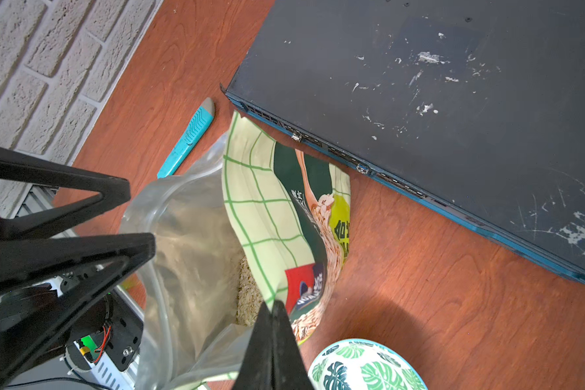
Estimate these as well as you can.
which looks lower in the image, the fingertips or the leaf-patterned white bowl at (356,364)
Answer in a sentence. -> In the image, the leaf-patterned white bowl at (356,364) appears lower than the fingertips.
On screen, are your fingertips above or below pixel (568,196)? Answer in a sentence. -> The fingertips appear below pixel (568,196) in the picture.
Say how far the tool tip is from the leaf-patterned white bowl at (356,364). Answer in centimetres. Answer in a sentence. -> Distance from the claw tips to the leaf-patterned white bowl at (356,364) is estimated at 23.9 centimetres.
